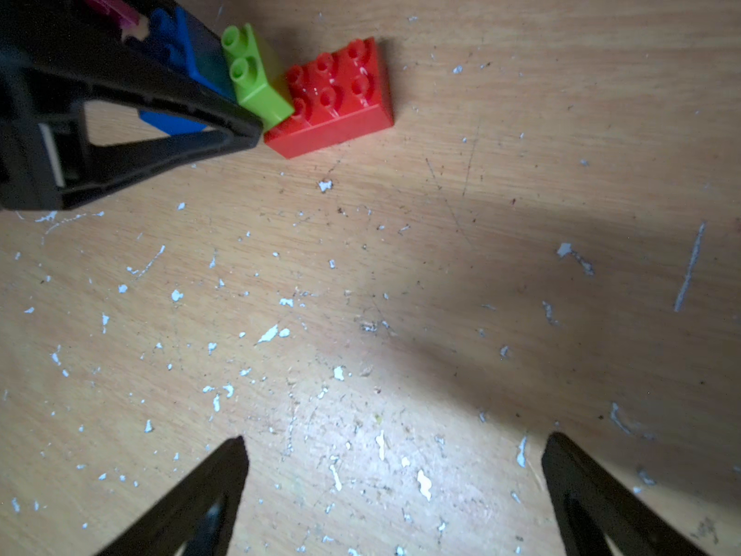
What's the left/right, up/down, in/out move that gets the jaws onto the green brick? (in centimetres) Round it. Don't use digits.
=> Left six centimetres, then up ten centimetres, then forward nine centimetres
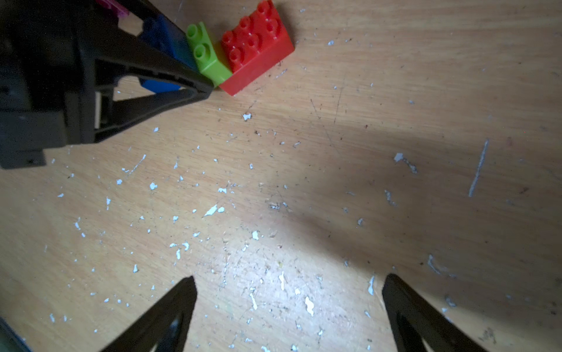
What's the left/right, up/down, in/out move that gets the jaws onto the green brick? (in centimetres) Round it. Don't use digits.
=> Left five centimetres, then up nine centimetres, then forward nine centimetres
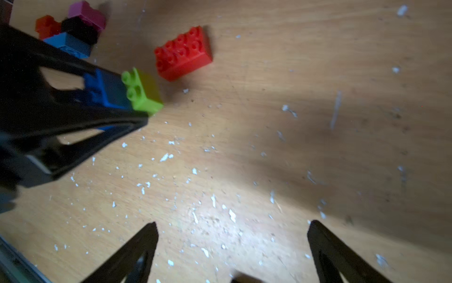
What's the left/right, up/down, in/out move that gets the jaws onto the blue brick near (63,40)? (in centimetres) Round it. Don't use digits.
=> Left twenty-four centimetres, then up eleven centimetres, then forward twenty centimetres
